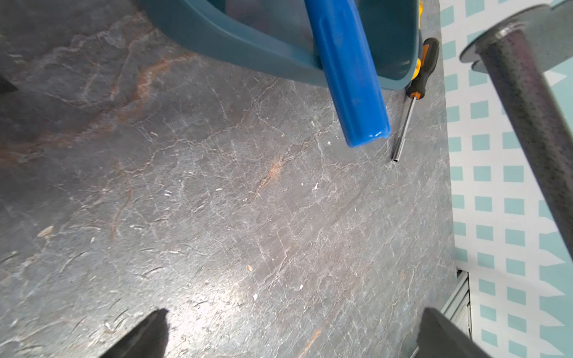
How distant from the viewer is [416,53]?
251mm

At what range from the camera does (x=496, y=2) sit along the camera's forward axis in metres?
0.455

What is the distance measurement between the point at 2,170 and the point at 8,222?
0.078 feet

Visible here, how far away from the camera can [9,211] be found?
0.422ft

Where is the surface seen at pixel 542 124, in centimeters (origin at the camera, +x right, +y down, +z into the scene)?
(14.5, -2.9, 14.2)

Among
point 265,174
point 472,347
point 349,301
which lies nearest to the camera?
point 472,347

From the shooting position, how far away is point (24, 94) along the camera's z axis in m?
0.132

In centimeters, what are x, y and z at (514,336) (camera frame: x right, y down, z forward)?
(49.5, 32.0, 53.8)

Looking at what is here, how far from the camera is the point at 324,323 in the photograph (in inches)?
10.83

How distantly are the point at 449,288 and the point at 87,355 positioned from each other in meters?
0.598

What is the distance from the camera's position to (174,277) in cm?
17.8

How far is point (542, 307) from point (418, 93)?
0.486 metres

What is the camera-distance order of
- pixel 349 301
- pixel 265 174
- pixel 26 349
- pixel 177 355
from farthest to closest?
pixel 349 301, pixel 265 174, pixel 177 355, pixel 26 349

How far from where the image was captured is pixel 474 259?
0.565 metres

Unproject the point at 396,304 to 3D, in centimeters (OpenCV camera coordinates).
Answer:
(16.5, 17.6, 37.6)

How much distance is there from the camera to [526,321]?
515mm

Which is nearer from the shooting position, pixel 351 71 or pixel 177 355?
pixel 351 71

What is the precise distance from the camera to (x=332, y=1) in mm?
144

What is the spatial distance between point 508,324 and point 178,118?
0.747 metres

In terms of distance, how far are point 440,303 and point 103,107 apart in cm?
59.4

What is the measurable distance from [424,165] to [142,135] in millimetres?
426

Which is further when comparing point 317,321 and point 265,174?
point 317,321

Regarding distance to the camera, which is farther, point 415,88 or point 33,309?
point 415,88
